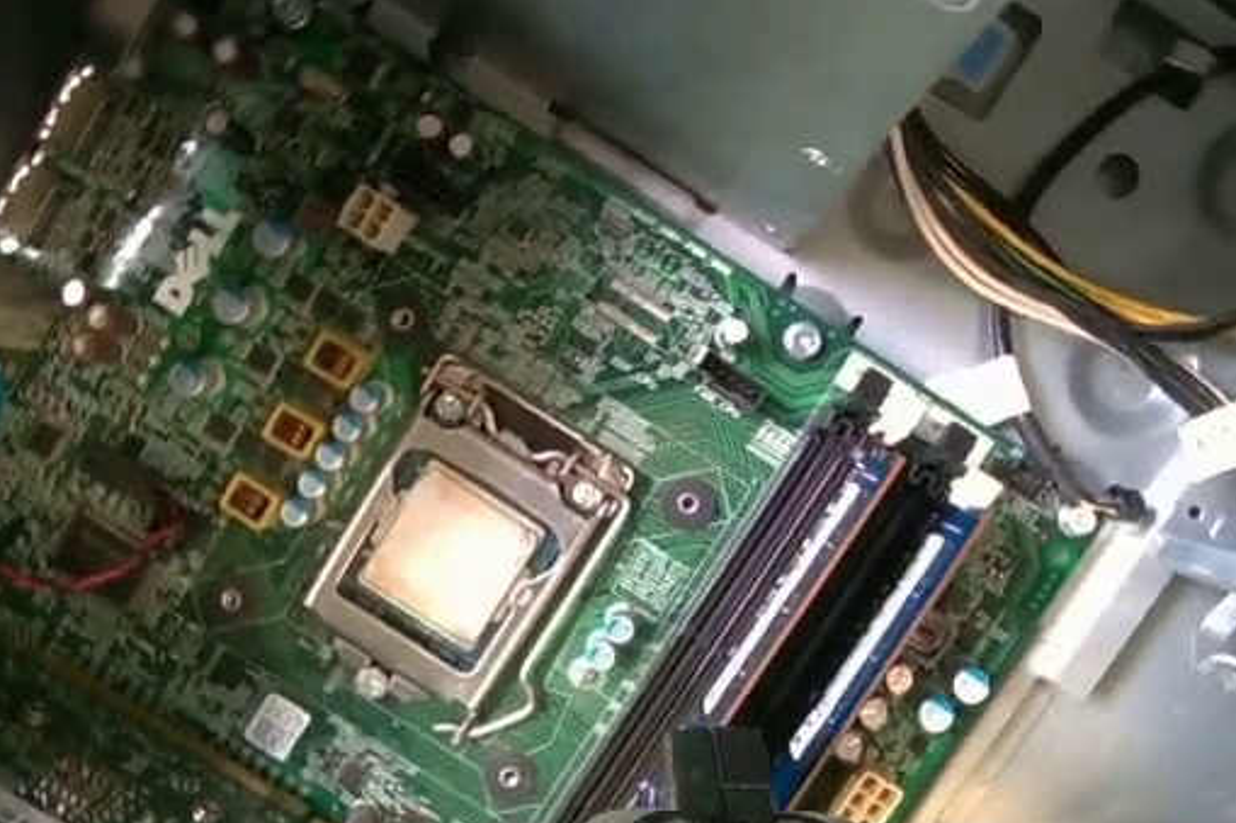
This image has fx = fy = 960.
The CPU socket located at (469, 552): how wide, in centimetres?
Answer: 5.1 centimetres
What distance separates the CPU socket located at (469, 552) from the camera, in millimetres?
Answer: 210 millimetres
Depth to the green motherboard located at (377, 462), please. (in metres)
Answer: 0.210 metres
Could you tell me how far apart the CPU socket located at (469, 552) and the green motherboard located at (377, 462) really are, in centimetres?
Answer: 2.8 centimetres
